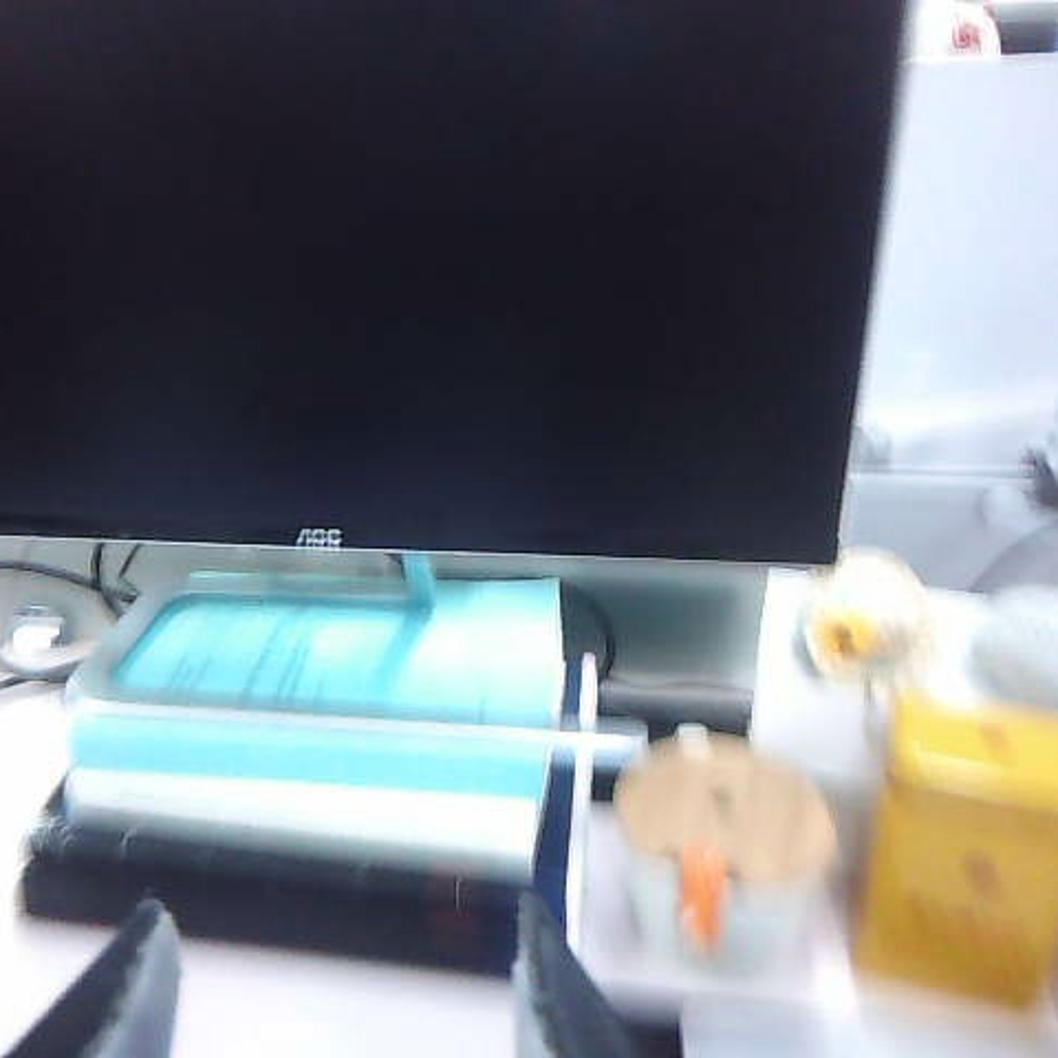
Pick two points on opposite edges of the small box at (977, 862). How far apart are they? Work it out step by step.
True span ~ 13.8 cm
Opposite edges: (954, 990), (1007, 708)
Span in the image = sqrt((1007 - 954)**2 + (990 - 708)**2) = 287 px
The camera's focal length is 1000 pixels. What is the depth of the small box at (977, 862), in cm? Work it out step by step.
Distance = focal length * true span / span in the image = 1000 * 13.8 / 287 = 48.1 cm
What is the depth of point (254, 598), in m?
0.66
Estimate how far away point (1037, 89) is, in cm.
65.8
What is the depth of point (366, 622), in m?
0.63
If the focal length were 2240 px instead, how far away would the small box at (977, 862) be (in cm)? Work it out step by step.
Distance = focal length * true span / span in the image = 2240 * 13.8 / 287 = 107.7 cm
